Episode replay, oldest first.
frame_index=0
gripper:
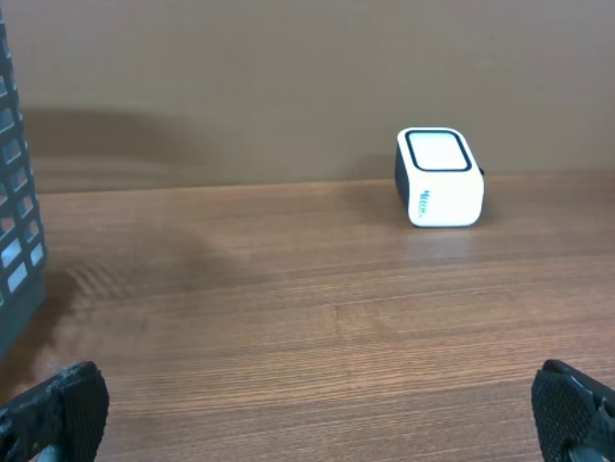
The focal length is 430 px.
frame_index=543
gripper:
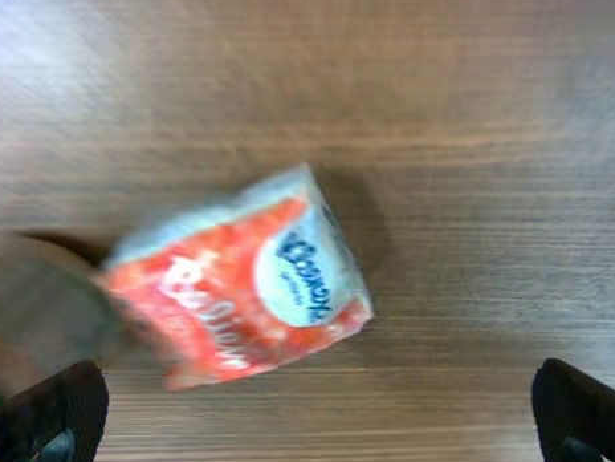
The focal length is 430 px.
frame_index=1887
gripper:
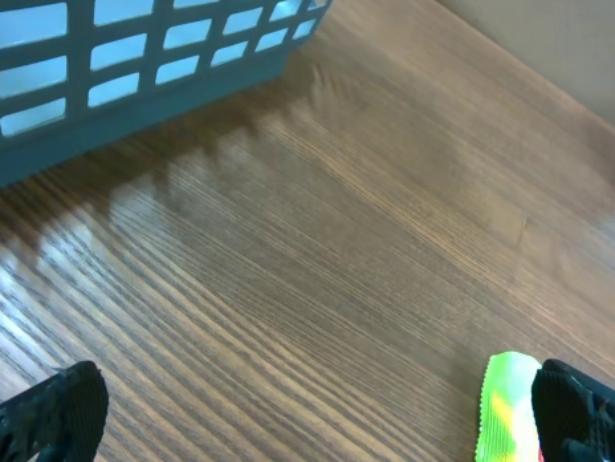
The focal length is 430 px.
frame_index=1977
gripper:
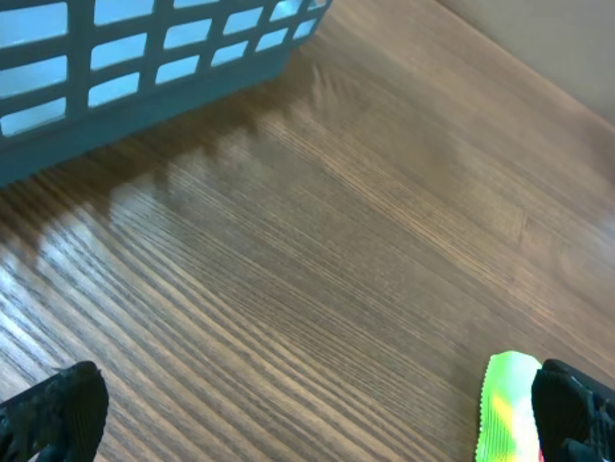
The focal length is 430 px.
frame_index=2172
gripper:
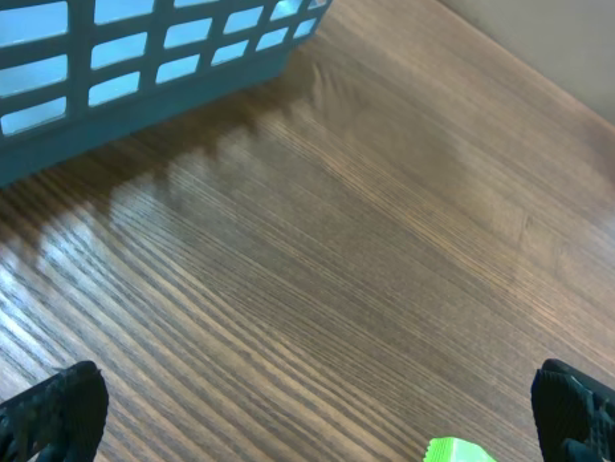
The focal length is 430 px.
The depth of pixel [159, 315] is 21 centimeters.
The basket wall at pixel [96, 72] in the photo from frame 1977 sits 18 centimeters from the camera.
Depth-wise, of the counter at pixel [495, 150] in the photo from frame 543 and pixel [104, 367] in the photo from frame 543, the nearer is the counter at pixel [495, 150] in the photo from frame 543.
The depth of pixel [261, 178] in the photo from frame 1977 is 28 centimeters.
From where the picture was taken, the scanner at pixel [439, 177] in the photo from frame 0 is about 50 centimeters away.
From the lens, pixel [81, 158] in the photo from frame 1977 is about 24 centimeters away.
